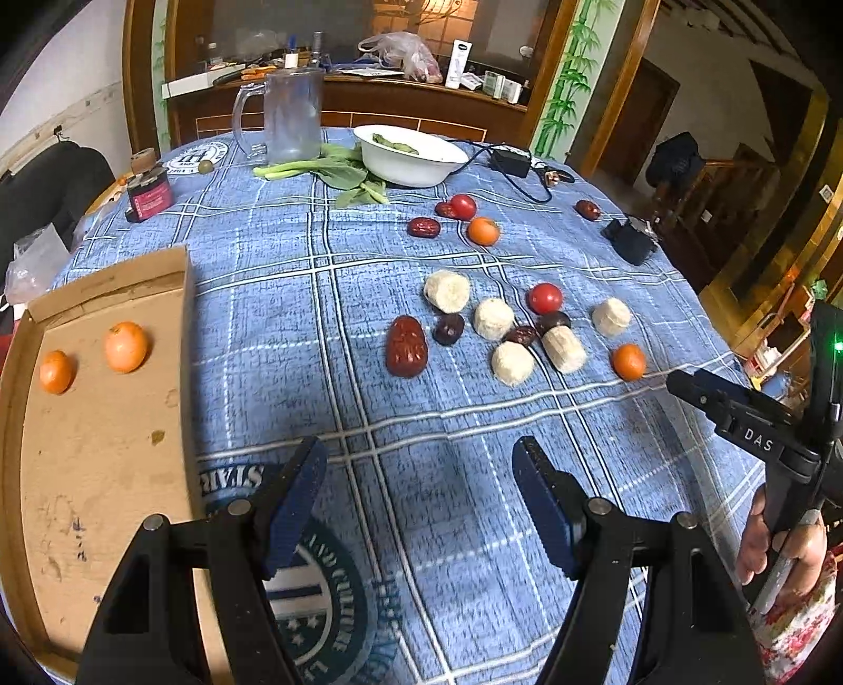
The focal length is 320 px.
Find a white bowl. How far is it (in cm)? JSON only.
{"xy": [422, 174], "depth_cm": 34.5}
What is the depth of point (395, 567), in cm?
14.1
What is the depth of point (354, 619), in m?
0.120
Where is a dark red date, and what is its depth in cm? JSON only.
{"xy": [405, 336], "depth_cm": 20.4}
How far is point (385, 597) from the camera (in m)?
0.130
